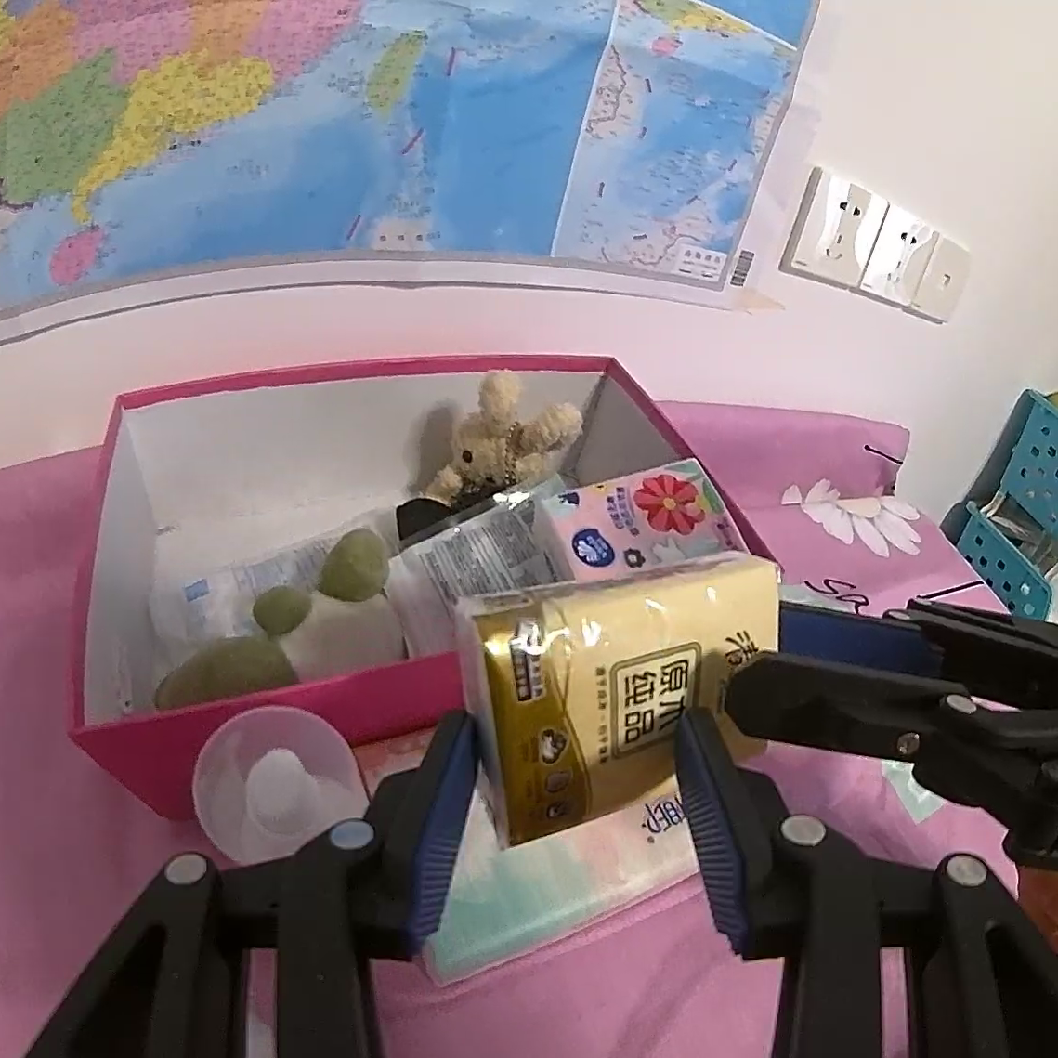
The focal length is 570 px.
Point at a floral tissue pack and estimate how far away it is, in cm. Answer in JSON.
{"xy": [646, 529], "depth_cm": 21.6}
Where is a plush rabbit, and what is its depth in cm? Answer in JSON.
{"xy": [498, 445], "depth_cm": 27.4}
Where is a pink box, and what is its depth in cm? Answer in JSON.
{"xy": [340, 705], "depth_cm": 16.3}
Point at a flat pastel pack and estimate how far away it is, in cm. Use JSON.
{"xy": [544, 891], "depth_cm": 16.4}
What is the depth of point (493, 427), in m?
0.262
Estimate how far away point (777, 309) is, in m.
0.386
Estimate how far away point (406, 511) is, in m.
0.278
